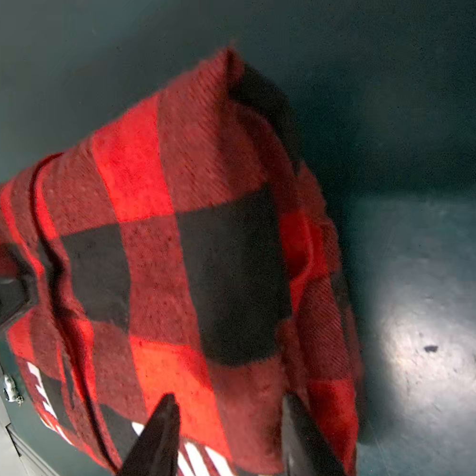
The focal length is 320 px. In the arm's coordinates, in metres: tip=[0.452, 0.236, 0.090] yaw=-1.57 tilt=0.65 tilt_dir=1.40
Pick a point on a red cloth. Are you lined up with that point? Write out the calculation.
Red cloth: at (171, 232)
Spot straight below the gripper: (220, 407)
Offset right in the picture ≈ -0.020 m
Offset up in the picture ≈ 0.048 m
Picture right, in the arm's axes = (cos(yaw), sin(yaw)) = (cos(-1.57), sin(-1.57)) = (0.001, -1.000)
Picture up, in the arm's axes = (-sin(yaw), cos(yaw)) = (1.000, 0.001)
Move = offset right · picture right + offset up · picture up = -0.020 · (0.001, -1.000) + 0.048 · (1.000, 0.001) = (0.048, 0.020) m
New position = tip + move = (0.452, 0.236) + (0.048, 0.020) = (0.500, 0.256) m
Length of the move = √(0.048² + 0.020²) = 0.052 m
Lined up (within 0.02 m)? 0.052 ≥ 0.02, so no
